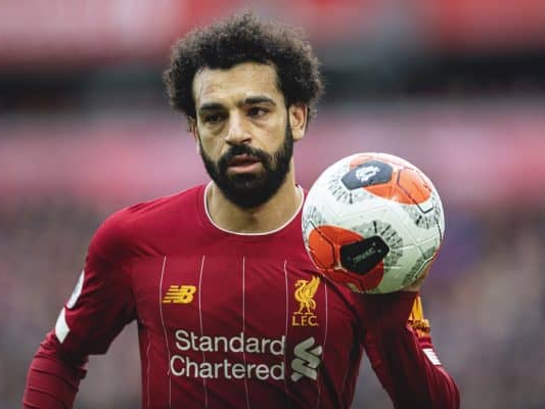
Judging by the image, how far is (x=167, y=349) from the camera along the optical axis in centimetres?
801

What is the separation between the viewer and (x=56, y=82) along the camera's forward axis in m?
27.8

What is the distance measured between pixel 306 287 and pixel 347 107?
17.6 m

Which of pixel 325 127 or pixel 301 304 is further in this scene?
pixel 325 127

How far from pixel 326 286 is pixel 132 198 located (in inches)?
636

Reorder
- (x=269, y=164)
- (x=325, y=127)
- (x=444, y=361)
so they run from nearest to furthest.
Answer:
(x=269, y=164) → (x=444, y=361) → (x=325, y=127)

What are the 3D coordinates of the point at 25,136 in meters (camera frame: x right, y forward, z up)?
(-3.24, 26.97, 0.89)

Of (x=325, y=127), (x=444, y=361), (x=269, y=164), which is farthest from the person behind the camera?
(x=325, y=127)

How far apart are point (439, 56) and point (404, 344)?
18670mm

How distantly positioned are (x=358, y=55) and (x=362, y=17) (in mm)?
754

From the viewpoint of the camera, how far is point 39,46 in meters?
26.9

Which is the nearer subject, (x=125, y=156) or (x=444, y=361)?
(x=444, y=361)

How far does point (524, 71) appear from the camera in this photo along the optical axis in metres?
24.8

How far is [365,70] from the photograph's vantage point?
2529cm

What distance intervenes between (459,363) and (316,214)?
489 inches

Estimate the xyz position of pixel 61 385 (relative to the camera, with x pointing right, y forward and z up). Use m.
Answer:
(-0.87, 8.46, -0.75)

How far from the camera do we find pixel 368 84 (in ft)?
83.0

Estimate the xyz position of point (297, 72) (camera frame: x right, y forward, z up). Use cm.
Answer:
(10, 862, 56)

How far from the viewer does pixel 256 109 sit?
26.2ft

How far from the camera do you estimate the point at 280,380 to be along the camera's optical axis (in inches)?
307

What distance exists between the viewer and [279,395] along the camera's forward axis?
7.82 m

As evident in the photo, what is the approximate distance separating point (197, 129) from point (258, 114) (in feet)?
1.25
